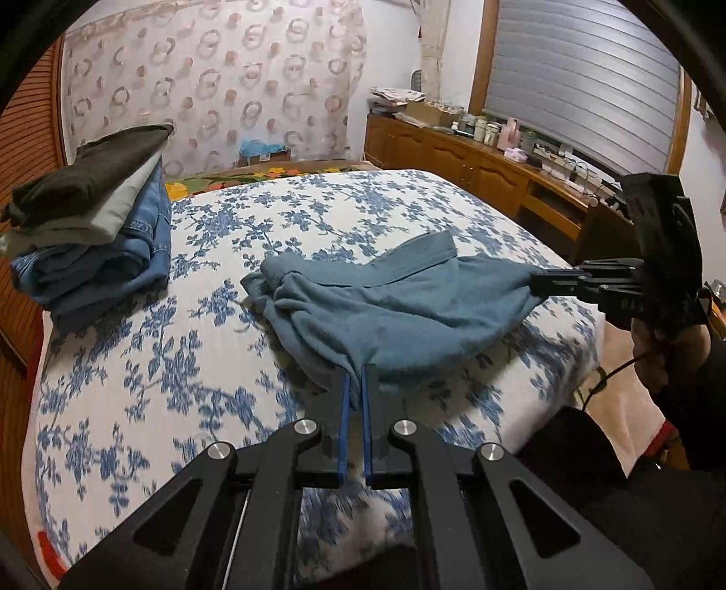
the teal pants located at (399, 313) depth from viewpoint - 15.9 cm
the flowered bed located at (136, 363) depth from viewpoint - 15.9 cm
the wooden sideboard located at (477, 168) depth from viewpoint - 131.4 cm
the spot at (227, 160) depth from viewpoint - 164.7 cm
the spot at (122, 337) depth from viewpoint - 17.1 cm
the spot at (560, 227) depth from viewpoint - 102.4 cm
